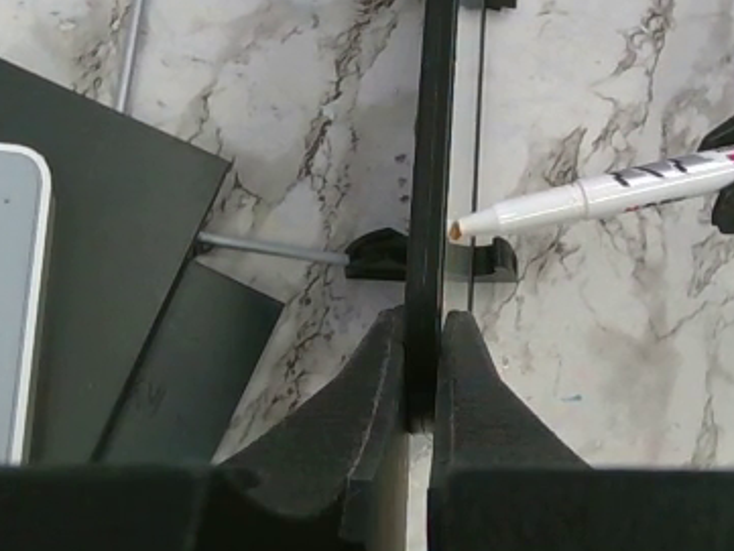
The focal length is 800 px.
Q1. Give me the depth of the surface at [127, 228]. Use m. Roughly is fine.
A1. 0.27m

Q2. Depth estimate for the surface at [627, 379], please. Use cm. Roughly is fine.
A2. 36cm

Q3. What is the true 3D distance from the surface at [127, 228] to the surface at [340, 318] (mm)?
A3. 99mm

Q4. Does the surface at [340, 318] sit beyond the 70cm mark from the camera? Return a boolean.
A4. false

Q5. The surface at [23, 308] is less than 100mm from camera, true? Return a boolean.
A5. false

